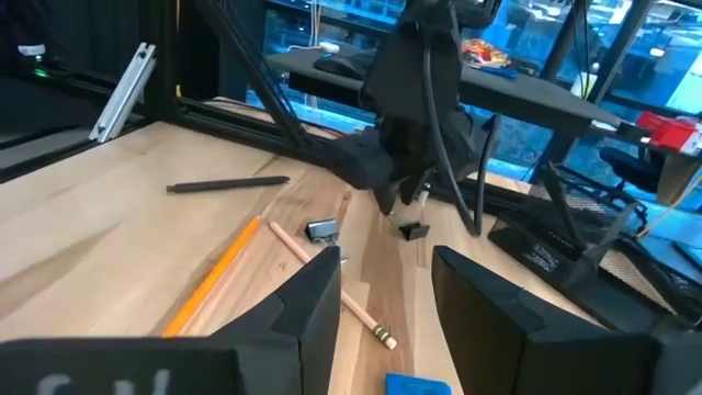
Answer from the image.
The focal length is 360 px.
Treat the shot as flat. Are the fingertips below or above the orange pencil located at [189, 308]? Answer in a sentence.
The fingertips appear above the orange pencil located at [189, 308] in the shot.
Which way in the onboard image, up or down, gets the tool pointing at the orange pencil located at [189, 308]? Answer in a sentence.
In this camera frame, the fingers aim at the orange pencil located at [189, 308] once they move down.
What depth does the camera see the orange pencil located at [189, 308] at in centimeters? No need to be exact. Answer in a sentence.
Along the camera's viewing axis, the orange pencil located at [189, 308] is 26 cm out.
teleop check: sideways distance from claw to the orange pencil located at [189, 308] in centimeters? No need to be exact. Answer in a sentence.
Centering the tool tip on the orange pencil located at [189, 308] calls for a sideways translation of 13 cm to the left.
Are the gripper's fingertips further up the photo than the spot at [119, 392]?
Yes.
